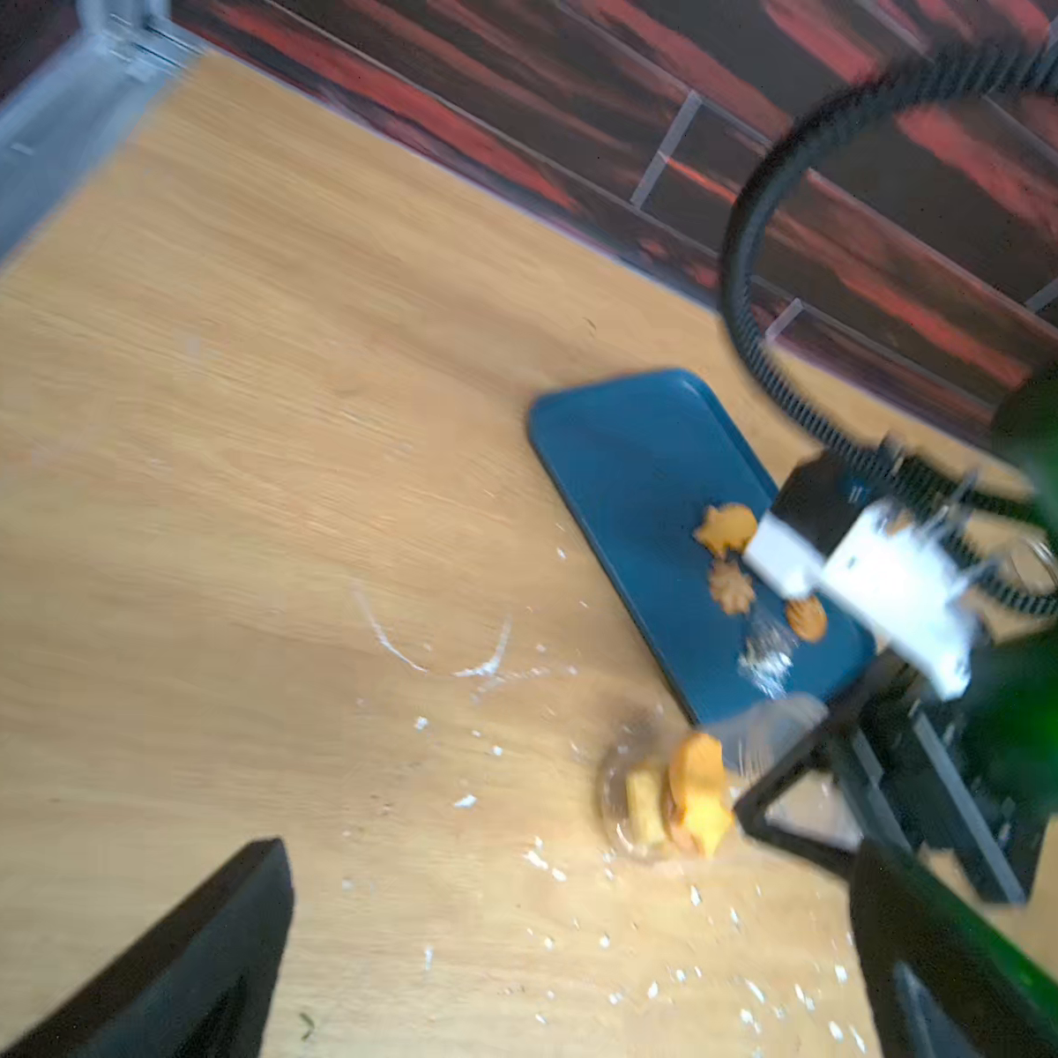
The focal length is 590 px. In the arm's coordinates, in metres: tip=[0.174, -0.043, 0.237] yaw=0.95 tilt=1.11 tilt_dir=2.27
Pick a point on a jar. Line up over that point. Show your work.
Jar: pixel (664, 798)
Where the gripper would land: (331, 925)
Gap right in the image ≈ 0.150 m
Gap up in the image ≈ 0.055 m
Image right, in the arm's axes = (cos(yaw), sin(yaw)) = (cos(0.95), sin(0.95)) = (0.582, 0.813)
Image up, in the arm's axes = (-sin(yaw), cos(yaw)) = (-0.813, 0.582)
Move = gap right × image right + gap up × image up = 0.150 × (0.582, 0.813) + 0.055 × (-0.813, 0.582) = (0.043, 0.154) m
New position = tip + move = (0.174, -0.043) + (0.043, 0.154) = (0.217, 0.111) m
Length of the move = √(0.043² + 0.154²) = 0.160 m
Already lined up (within 0.02 m)? 0.160 ≥ 0.02, so no
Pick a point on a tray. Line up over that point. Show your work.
Tray: pixel (627, 459)
Where the gripper would land: (331, 925)
Gap right in the image ≈ 0.171 m
Gap up in the image ≈ 0.311 m
Image right, in the arm's axes = (cos(yaw), sin(yaw)) = (cos(0.95), sin(0.95)) = (0.582, 0.813)
Image up, in the arm's axes = (-sin(yaw), cos(yaw)) = (-0.813, 0.582)
Move = gap right × image right + gap up × image up = 0.171 × (0.582, 0.813) + 0.311 × (-0.813, 0.582) = (-0.153, 0.320) m
New position = tip + move = (0.174, -0.043) + (-0.153, 0.320) = (0.021, 0.277) m
Length of the move = √((-0.153)² + 0.320²) = 0.355 m
Already lined up (within 0.02 m)? 0.355 ≥ 0.02, so no
